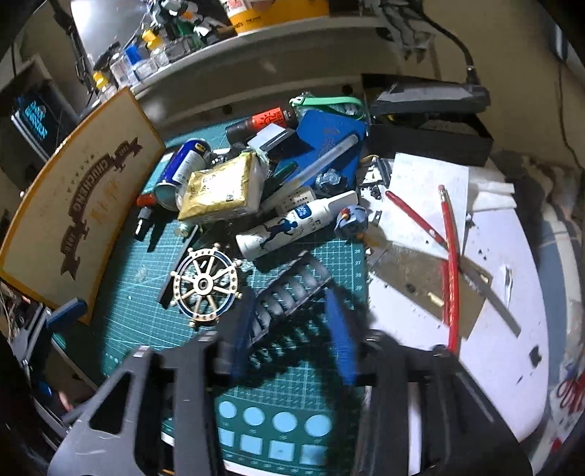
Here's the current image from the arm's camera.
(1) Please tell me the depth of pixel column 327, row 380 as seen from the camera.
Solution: Pixel column 327, row 380 sits about 12.8 centimetres away.
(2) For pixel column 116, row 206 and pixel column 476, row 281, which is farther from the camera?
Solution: Pixel column 116, row 206 is further.
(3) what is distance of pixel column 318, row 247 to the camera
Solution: It's roughly 18.3 centimetres from the lens.
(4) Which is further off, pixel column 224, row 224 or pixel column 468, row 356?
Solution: Pixel column 224, row 224, I'd say.
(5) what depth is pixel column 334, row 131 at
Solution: Close to 22.7 centimetres.
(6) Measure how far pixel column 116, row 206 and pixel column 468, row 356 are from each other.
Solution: approx 43.0 centimetres
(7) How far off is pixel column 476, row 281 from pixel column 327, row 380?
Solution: It's about 13.7 centimetres.
